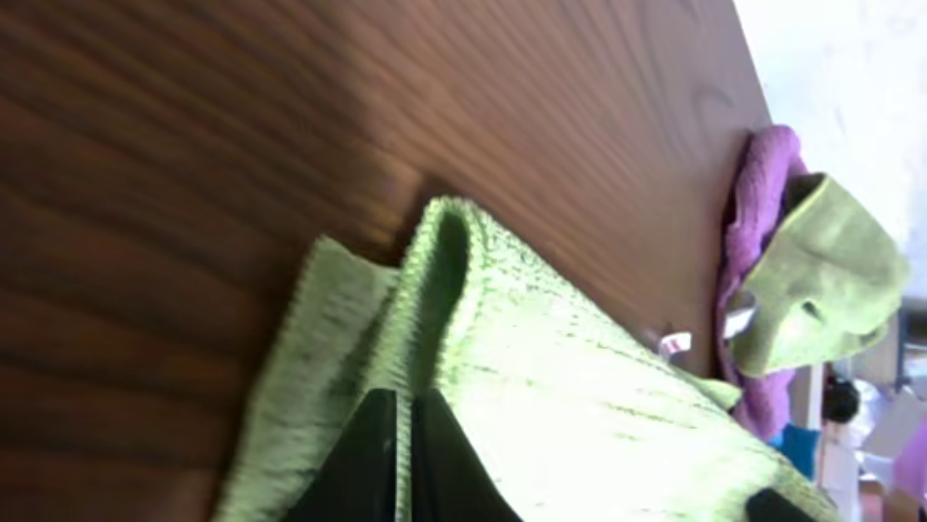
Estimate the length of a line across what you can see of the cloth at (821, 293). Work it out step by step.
Real size ≈ 14.0 cm
Opposite edges: (788, 368), (861, 205)
Size in pixels = sqrt((861 - 788)^2 + (368 - 205)^2) = 179 px
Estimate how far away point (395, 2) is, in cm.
12.7
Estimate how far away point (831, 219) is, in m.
0.42
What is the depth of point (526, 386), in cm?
16.2
